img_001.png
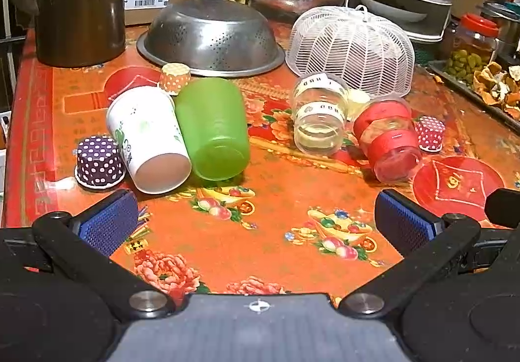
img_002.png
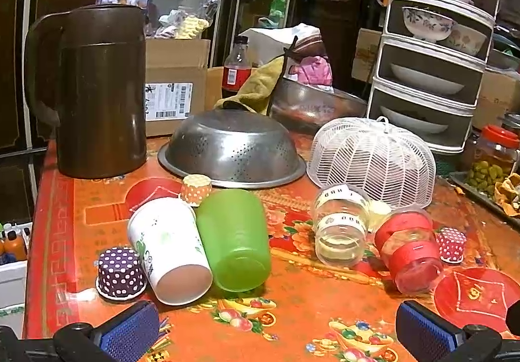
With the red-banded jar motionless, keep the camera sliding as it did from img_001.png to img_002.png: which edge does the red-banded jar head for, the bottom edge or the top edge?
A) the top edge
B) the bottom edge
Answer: B
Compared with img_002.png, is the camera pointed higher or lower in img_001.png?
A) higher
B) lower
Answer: B
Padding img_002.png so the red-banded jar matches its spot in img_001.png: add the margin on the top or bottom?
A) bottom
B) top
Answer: A
